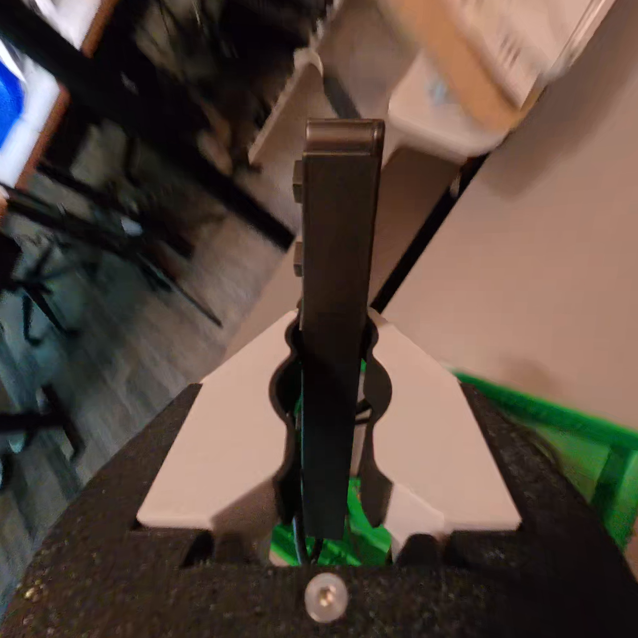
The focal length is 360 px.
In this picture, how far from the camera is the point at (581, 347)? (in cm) Approx. 32.8 centimetres
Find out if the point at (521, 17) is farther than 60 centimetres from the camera No
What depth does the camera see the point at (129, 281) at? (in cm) Approx. 197.7 centimetres
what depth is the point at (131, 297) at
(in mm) Approx. 1939 millimetres
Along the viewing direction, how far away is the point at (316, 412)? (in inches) Approx. 4.9 inches
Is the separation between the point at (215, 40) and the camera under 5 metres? Yes
